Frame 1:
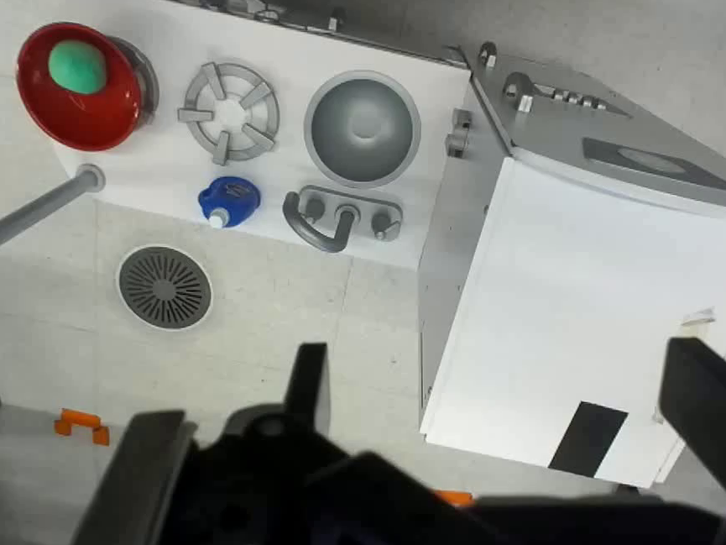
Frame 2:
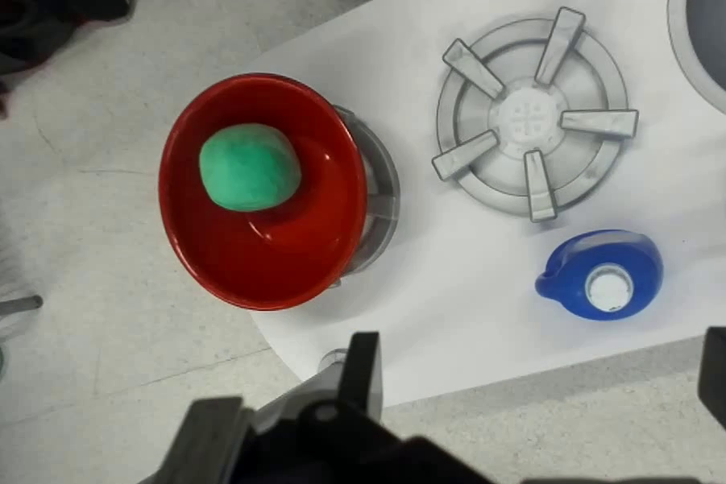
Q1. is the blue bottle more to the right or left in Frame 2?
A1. right

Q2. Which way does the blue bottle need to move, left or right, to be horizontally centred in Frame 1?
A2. right

